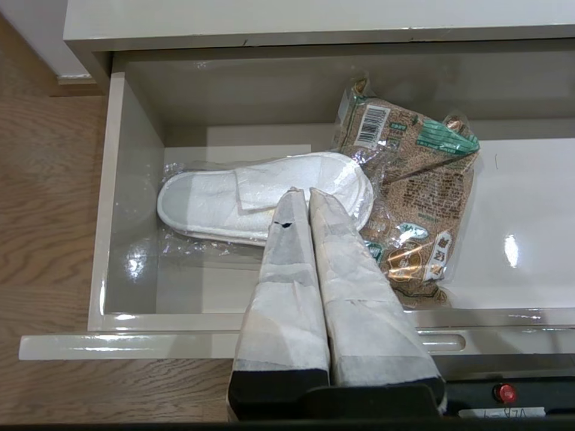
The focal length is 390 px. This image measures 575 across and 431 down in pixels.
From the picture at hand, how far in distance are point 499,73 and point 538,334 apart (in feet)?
0.948

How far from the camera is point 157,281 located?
1.674 ft

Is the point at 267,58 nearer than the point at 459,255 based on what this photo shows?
Yes

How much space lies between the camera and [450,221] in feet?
1.609

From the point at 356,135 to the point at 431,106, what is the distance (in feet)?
0.393

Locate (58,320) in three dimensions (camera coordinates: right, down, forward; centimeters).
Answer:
(-54.1, 24.8, 88.1)

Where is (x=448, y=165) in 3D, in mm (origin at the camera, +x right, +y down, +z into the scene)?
(203, -63, 505)

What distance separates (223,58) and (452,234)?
1.111 ft

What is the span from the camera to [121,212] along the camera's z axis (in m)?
0.403

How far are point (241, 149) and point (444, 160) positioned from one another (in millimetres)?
277

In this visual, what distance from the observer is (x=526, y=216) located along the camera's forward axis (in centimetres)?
55.0

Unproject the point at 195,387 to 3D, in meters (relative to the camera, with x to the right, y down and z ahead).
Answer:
(-0.209, 0.384, 0.852)

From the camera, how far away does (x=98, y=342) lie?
0.344 metres

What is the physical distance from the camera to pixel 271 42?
1.257ft

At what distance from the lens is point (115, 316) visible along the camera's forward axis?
14.33 inches

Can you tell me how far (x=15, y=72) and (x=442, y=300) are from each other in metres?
1.226

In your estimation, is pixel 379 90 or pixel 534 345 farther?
pixel 379 90

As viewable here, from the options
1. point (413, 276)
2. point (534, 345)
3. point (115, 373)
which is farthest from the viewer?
point (115, 373)

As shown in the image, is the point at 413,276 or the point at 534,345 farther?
the point at 413,276

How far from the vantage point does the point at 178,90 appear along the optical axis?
0.471m

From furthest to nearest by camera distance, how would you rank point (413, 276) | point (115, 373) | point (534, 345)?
point (115, 373), point (413, 276), point (534, 345)

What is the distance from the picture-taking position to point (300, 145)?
0.573 meters

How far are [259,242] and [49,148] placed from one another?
2.689 feet
